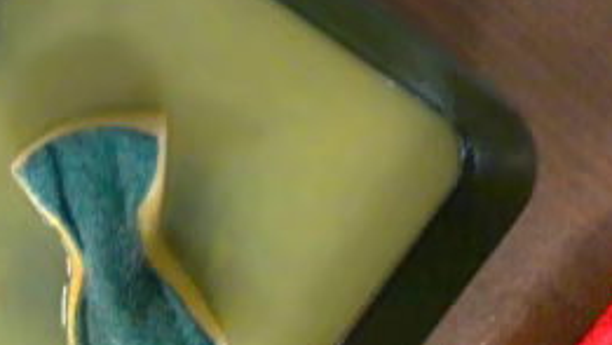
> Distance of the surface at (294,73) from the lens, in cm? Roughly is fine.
27
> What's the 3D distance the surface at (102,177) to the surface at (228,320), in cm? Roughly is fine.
8
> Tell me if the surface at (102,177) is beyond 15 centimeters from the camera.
Yes.
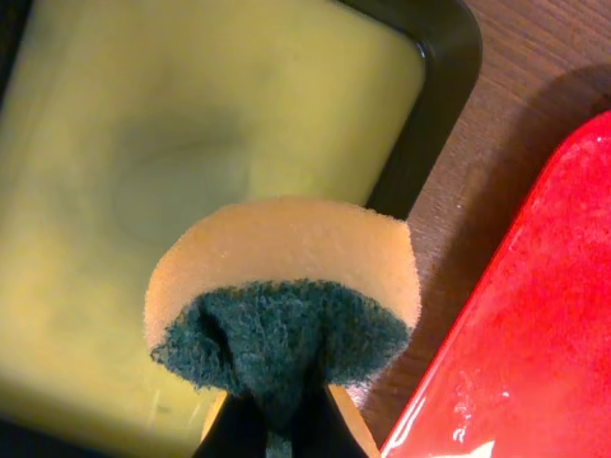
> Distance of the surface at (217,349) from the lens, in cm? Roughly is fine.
8
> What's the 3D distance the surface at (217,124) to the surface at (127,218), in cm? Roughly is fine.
6
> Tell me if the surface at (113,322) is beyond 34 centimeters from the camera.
No.
